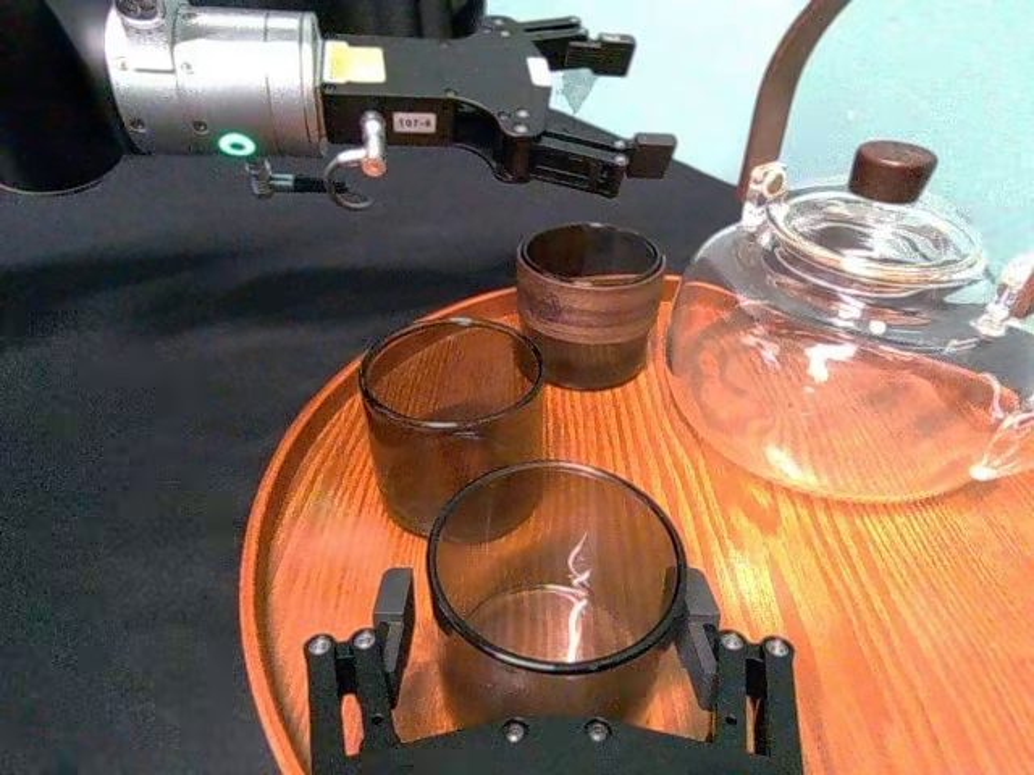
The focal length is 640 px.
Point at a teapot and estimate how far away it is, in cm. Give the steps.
Pixel: (849, 347)
Edges: (849, 173), (849, 499)
Apparent size = 499 - 173 = 326 px
Real size ≈ 12.3 cm
Distance from the camera = focal length × real size / apparent size = 640 × 12.3 / 326 = 24.1 cm
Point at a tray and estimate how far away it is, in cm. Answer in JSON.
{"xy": [902, 604], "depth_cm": 21.5}
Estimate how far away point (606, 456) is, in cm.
27.6
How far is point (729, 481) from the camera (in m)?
0.26
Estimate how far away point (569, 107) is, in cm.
76.0
